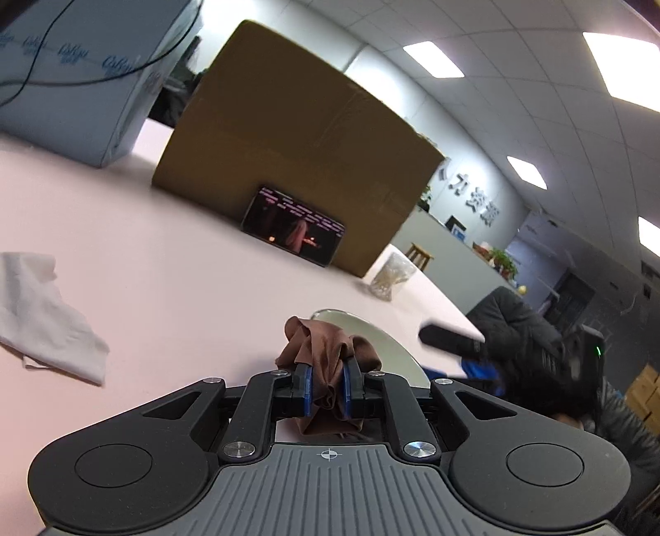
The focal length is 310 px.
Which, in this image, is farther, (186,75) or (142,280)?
(186,75)

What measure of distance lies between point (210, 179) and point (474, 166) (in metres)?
4.62

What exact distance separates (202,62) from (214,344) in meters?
3.96

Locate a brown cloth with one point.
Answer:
(325, 349)

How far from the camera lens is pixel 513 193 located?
14.594 feet

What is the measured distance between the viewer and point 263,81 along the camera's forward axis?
1.160ft

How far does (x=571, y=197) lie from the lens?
10.031 ft

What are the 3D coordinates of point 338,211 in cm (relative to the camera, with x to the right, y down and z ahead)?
(1.2, -12.0, 49.5)

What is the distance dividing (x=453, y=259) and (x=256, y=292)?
3113 millimetres

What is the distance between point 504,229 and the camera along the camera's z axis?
473.8 centimetres

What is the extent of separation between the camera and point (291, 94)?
0.38 m

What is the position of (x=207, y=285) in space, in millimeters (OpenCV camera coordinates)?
(-115, 1, 271)

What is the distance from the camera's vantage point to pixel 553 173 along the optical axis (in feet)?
9.80

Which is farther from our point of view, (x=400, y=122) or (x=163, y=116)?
(x=163, y=116)

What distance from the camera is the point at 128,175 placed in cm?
35.6

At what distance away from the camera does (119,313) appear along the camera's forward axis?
0.573 feet

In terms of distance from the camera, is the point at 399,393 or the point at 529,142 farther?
the point at 529,142

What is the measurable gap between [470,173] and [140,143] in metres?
4.56
